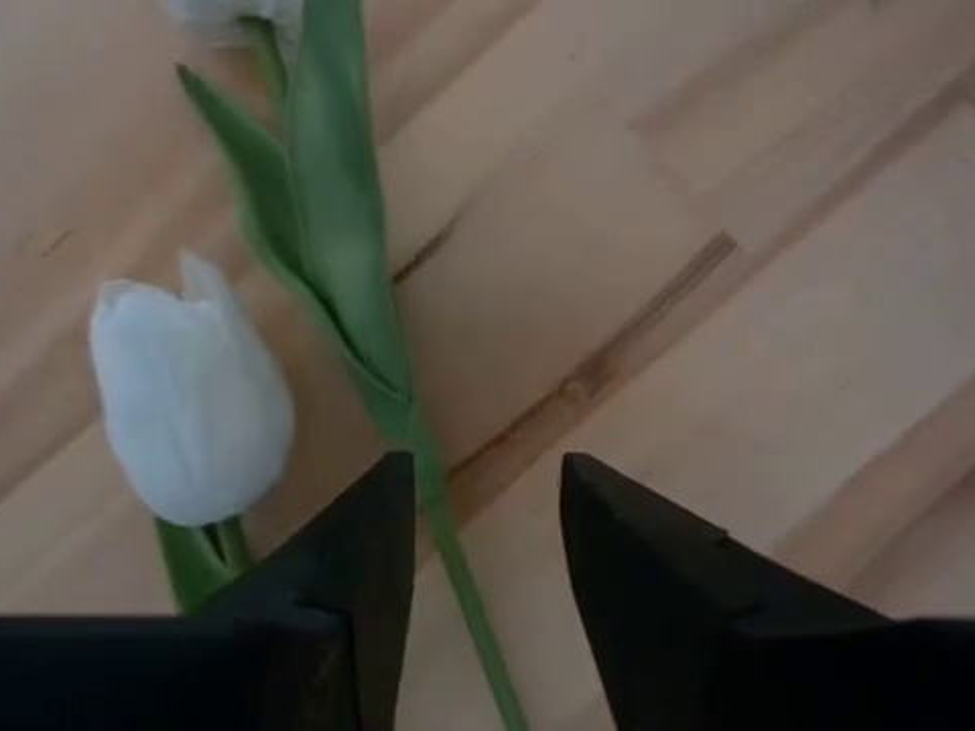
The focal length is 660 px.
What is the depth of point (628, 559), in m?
0.077
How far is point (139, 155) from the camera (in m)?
0.138
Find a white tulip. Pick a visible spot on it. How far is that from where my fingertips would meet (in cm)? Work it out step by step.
Where the fingertips would meet: at (493, 486), depth ~ 11.0 cm
White tulip: at (191, 396), depth ~ 11.8 cm
Ahead = object depth - fingertip depth = 11.8 - 11.0 = 0.8 cm
Right of the fingertips ~ -5.3 cm
Down from the fingertips ~ -1.5 cm
Distance = sqrt(ahead**2 + right**2 + down**2) = sqrt(0.8**2 + (-5.3)**2 + (-1.5)**2) = 5.6 cm
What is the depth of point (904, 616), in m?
0.129
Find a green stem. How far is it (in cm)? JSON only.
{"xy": [460, 579], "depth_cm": 13.4}
